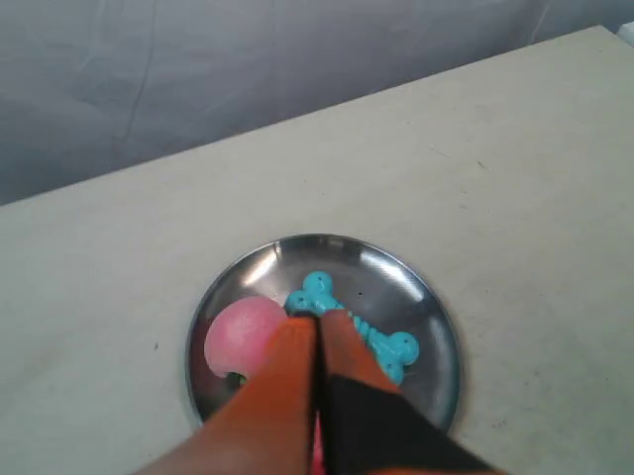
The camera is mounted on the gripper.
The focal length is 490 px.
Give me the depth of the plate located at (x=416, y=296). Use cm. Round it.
Looks like 51 cm.
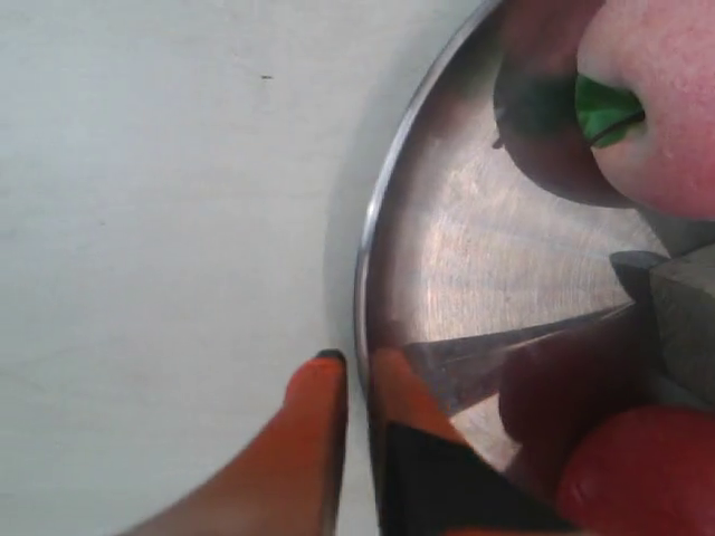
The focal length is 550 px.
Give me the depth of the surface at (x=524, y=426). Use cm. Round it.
Looks like 18 cm.
